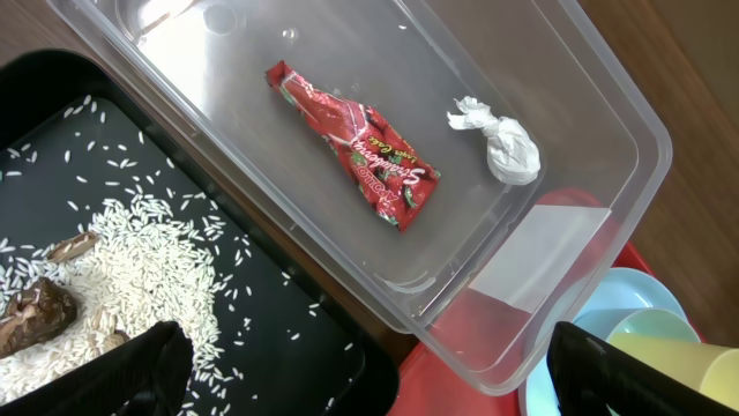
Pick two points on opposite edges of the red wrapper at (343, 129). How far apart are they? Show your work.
Real size: about 13.5 cm
Edge pixels: (278, 64), (422, 207)
Size in the image = sqrt((422 - 278)^2 + (207 - 64)^2) = 203 px
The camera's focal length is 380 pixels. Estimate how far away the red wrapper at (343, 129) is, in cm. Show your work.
Depth = focal length * real size / size in the image = 380 * 13.5 / 203 = 25.3 cm
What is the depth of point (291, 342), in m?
0.247
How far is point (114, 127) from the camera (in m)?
0.220
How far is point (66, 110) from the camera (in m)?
0.213
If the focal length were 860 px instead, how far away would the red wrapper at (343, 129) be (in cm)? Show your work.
Depth = focal length * real size / size in the image = 860 * 13.5 / 203 = 57.2 cm
